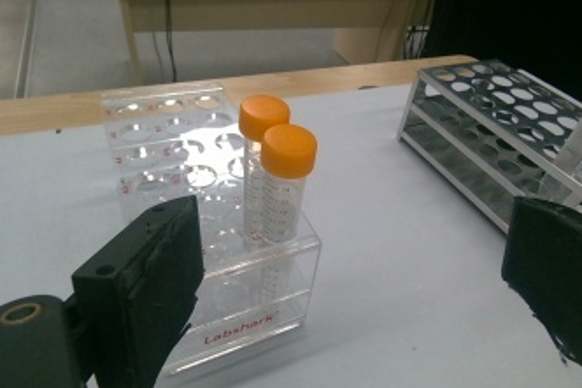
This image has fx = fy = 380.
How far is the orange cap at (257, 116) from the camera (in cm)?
16.0
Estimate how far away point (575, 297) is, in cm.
7.6
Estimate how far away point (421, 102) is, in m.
0.347
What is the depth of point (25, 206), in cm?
25.8
